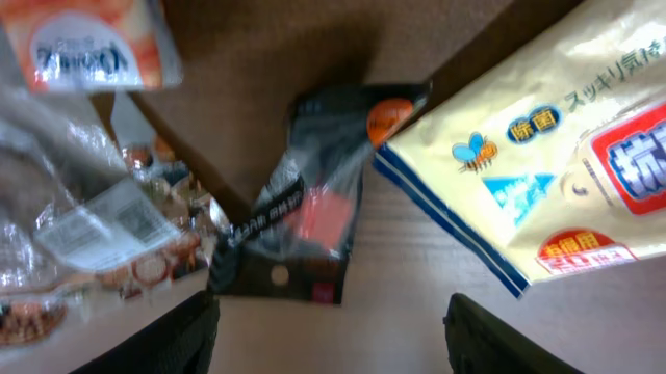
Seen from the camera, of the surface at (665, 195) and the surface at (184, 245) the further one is the surface at (184, 245).
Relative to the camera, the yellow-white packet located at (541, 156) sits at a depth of 0.146m.
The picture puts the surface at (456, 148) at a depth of 0.152m.
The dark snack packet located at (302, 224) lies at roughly 0.150m from the camera.
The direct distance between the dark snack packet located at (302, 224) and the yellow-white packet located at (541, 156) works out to 0.109m.
